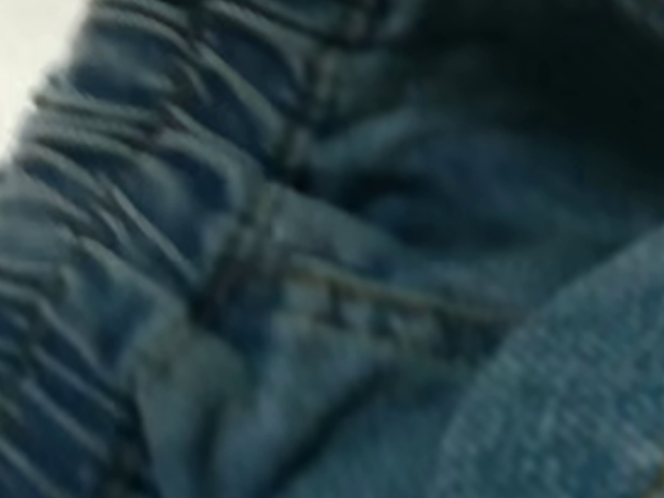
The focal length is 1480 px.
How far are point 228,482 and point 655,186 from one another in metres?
0.09

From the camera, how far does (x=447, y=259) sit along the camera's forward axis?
26.0 centimetres

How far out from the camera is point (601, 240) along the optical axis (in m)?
0.26

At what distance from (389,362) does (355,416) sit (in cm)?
1.1

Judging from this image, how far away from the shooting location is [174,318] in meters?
0.26

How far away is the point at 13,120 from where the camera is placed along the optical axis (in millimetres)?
300

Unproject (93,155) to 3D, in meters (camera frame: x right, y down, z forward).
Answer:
(-0.041, -0.016, 0.266)

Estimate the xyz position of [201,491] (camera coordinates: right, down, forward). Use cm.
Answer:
(-2.2, 4.1, 25.1)

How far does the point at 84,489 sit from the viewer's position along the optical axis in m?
0.26

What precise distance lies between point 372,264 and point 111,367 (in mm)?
48

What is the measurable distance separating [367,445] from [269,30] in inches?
2.93

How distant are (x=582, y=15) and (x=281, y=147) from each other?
0.185 feet

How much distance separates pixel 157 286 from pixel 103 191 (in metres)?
0.02

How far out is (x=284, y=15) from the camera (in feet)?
0.87

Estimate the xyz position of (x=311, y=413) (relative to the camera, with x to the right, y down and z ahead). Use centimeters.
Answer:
(-0.4, 2.8, 25.2)

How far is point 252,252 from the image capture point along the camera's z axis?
0.26 meters

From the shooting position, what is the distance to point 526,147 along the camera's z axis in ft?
0.86

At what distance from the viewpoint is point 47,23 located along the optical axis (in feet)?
1.01
